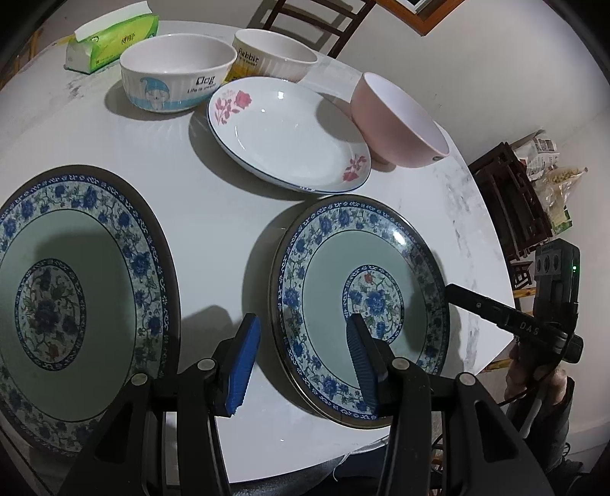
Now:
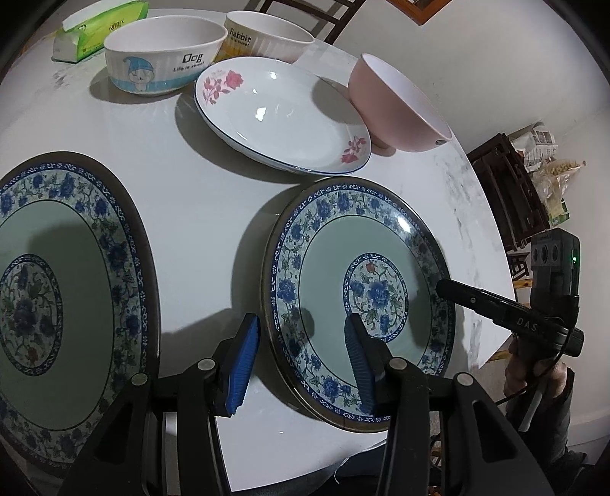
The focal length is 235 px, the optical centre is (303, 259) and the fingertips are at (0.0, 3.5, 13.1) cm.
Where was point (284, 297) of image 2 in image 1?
[290, 304]
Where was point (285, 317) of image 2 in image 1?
[289, 321]
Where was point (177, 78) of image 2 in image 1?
[190, 98]
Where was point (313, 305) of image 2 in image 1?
[315, 311]
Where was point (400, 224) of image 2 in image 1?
[397, 238]
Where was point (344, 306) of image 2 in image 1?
[343, 313]
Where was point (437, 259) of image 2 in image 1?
[432, 270]
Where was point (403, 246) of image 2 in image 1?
[400, 258]
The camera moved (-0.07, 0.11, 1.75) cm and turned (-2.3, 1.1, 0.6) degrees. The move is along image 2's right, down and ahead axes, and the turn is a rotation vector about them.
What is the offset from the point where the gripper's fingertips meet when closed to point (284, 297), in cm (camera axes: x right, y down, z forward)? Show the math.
Match in image 1: (290, 304)
Lens distortion: small
Without the rotation = (290, 304) rotated by (2.3, -1.1, -0.6) degrees = (286, 294)
Parallax in y = 294 - 297 = -3 px, too small to triangulate
Depth ~ 13.0 cm
Right of the camera = (x - centre x) * depth / focal length = (284 - 303) * 13.0 / 235 = -1.1 cm
Down from the camera = (y - centre y) * depth / focal length = (297 - 259) * 13.0 / 235 = 2.1 cm
From the fingertips = (right, down, depth) - fingertips = (-1.1, 2.1, 13.0) - (0.0, 3.5, 13.1) = (-1.1, -1.4, -0.1) cm
Between the fingers? maybe
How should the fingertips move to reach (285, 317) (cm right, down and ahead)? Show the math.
Match in image 1: (289, 321)
Lens distortion: small
Without the rotation = (289, 321) rotated by (2.3, -1.1, -0.6) degrees = (285, 311)
Parallax in y = 311 - 317 = -6 px, too small to triangulate
Depth ~ 12.5 cm
Right of the camera = (x - centre x) * depth / focal length = (285 - 303) * 12.5 / 235 = -1.0 cm
Down from the camera = (y - centre y) * depth / focal length = (317 - 259) * 12.5 / 235 = 3.1 cm
From the fingertips = (right, down, depth) - fingertips = (-1.0, 3.1, 12.5) - (0.0, 3.5, 13.1) = (-1.0, -0.4, -0.6) cm
Between the fingers? yes
